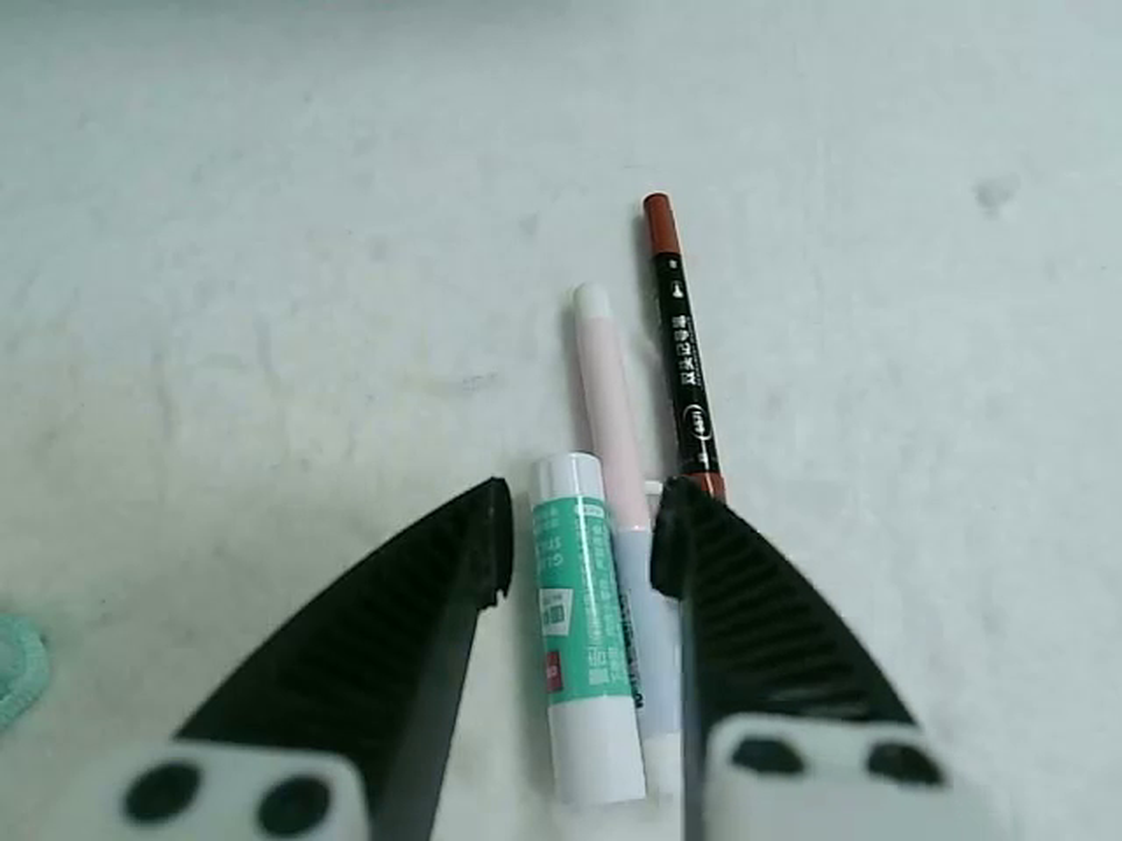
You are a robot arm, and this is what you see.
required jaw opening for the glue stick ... 0.02 m
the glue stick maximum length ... 0.10 m
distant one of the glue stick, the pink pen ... The pink pen
